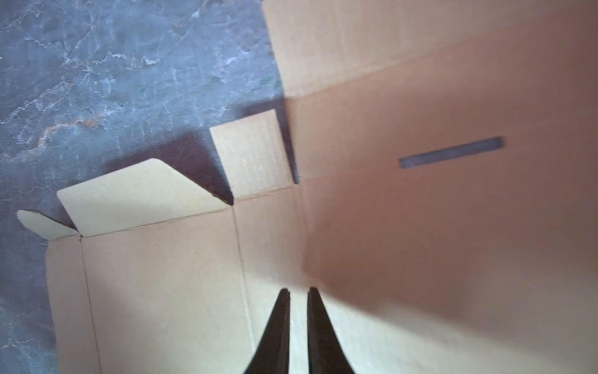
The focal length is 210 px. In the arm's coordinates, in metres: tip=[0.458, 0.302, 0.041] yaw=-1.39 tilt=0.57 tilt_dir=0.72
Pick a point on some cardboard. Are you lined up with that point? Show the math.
Cardboard: at (447, 255)
Where the gripper would land: (304, 282)
Error right in the image ≈ 0.067 m
Error up in the image ≈ 0.019 m
Image right, in the arm's axes = (cos(yaw), sin(yaw)) = (cos(-1.39), sin(-1.39)) = (0.180, -0.984)
Image up, in the arm's axes = (-sin(yaw), cos(yaw)) = (0.984, 0.180)
Move = error right × image right + error up × image up = 0.067 × (0.180, -0.984) + 0.019 × (0.984, 0.180) = (0.031, -0.063) m
New position = tip + move = (0.458, 0.302) + (0.031, -0.063) = (0.489, 0.239) m
Length of the move = √(0.031² + (-0.063)²) = 0.070 m
Lined up (within 0.02 m)? 0.070 ≥ 0.02, so no
